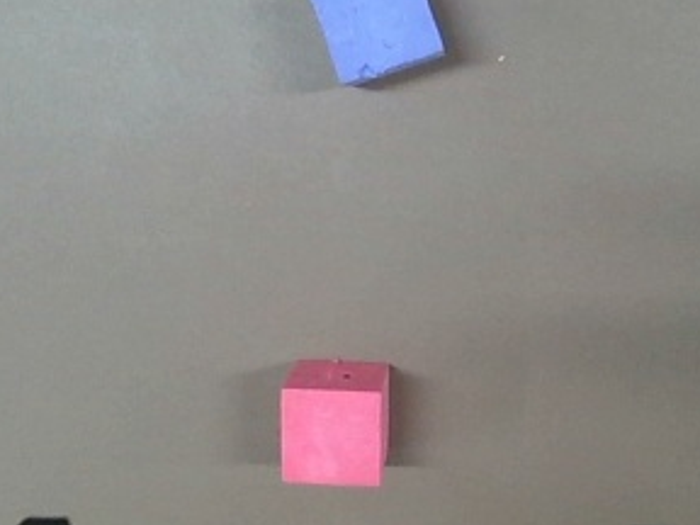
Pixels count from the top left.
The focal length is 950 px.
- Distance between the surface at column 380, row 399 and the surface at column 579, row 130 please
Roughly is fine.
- Somewhere around 20 centimeters.
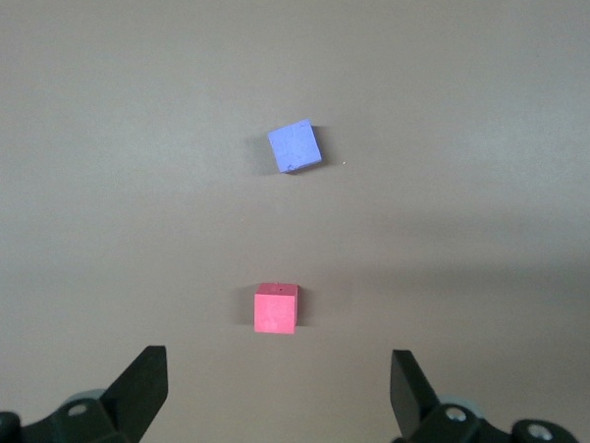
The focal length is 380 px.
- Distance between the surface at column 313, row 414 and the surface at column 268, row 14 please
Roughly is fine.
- Somewhere around 64 centimeters.
